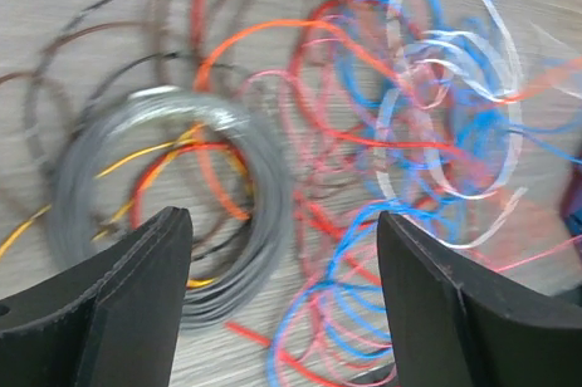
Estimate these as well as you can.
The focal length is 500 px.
Question: Does the end effector need a leftward or rightward shift to align with the grey coil seen at (210, 304)?
Answer: left

Question: Project the fingertip-to-grey coil seen at (210, 304) vector onto the approach axis: how long is it? A rough figure will do. Don't use digits.
Answer: two centimetres

